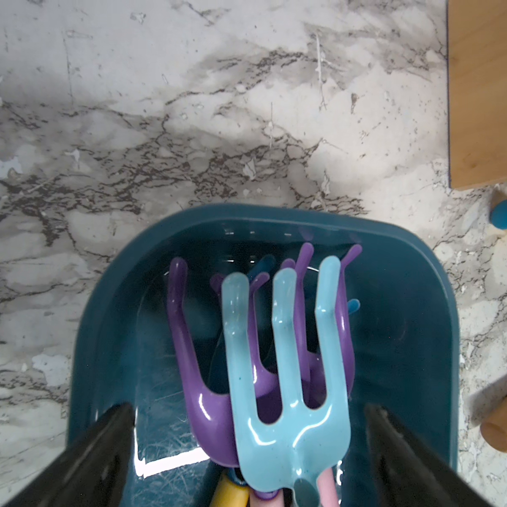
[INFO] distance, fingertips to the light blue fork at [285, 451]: 3.0 cm
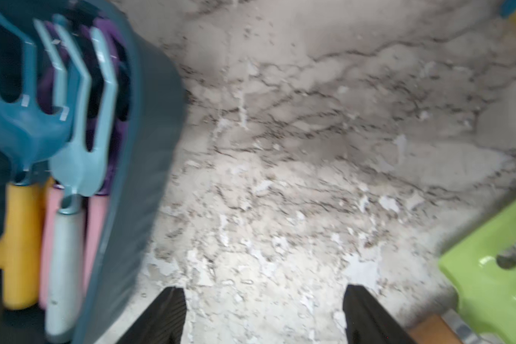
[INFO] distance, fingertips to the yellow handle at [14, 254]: 20.6 cm
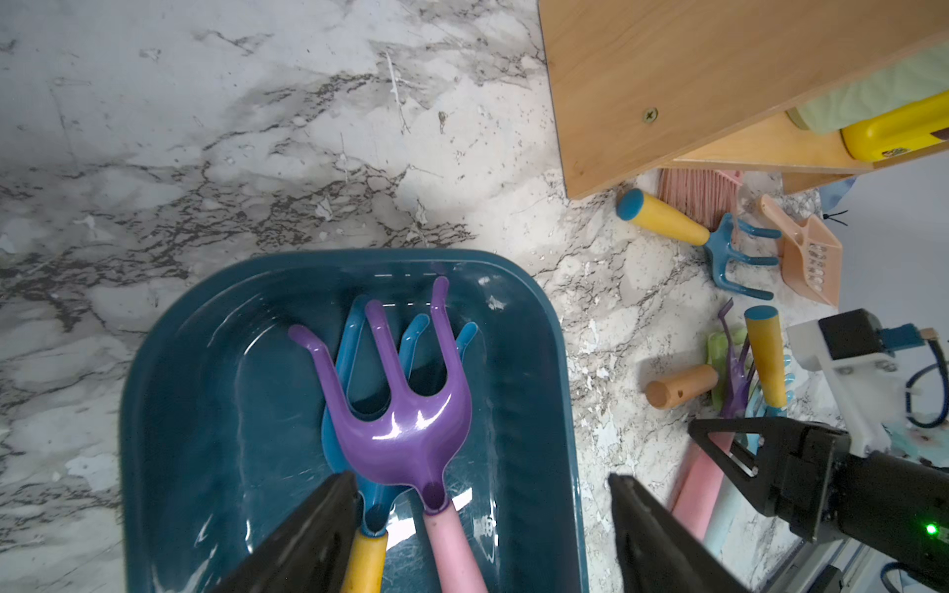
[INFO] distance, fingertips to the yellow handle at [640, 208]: 24.5 cm
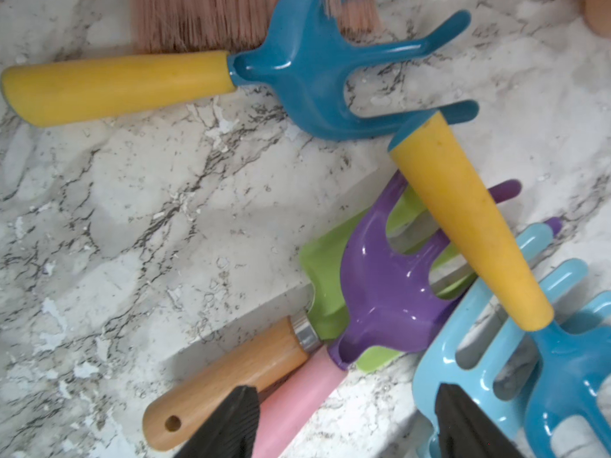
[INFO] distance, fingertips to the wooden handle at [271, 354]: 5.0 cm
